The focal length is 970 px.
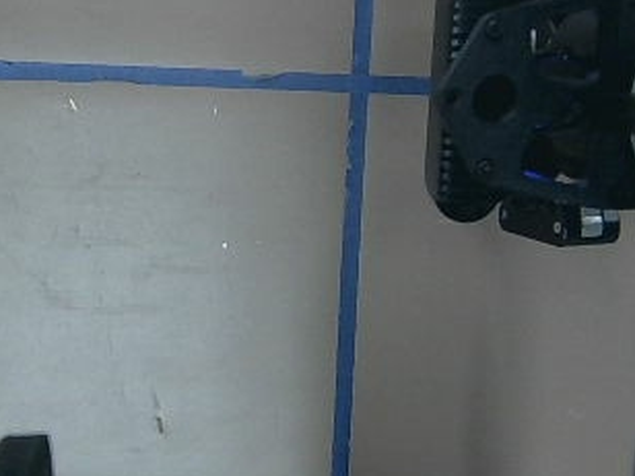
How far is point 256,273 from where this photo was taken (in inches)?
20.86

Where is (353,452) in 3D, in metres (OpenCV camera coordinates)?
(0.020, 0.120, 0.545)

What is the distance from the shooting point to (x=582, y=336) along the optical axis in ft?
1.79

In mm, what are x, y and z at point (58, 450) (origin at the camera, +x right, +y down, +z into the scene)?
(-144, 119, 534)

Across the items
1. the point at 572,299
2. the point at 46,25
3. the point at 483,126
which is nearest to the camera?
the point at 483,126

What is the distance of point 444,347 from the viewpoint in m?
0.54

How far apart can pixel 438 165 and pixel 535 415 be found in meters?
0.27

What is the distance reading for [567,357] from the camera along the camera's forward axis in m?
0.55

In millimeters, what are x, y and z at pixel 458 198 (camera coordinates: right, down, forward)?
(47, -13, 327)

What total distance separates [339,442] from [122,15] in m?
0.26

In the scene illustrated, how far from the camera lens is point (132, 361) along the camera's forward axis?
1.743ft

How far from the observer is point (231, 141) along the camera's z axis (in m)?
0.52

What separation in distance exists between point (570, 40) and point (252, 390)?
289mm

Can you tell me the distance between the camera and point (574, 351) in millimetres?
546

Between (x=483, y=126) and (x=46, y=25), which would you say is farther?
(x=46, y=25)

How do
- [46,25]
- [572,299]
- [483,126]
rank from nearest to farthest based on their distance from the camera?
1. [483,126]
2. [46,25]
3. [572,299]

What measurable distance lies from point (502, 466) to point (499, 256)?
12.0 centimetres

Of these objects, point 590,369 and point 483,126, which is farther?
point 590,369

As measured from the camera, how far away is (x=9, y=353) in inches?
20.73

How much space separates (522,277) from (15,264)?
0.28 m

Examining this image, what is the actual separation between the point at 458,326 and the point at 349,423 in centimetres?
8.1

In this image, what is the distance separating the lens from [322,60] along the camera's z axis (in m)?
0.52

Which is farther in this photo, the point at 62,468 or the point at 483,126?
the point at 62,468
